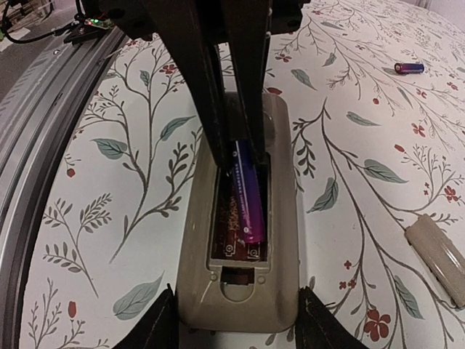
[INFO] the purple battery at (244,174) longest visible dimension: 4.3 cm
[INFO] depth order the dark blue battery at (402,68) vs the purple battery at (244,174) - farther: the dark blue battery
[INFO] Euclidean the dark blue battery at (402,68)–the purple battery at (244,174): 21.8 cm
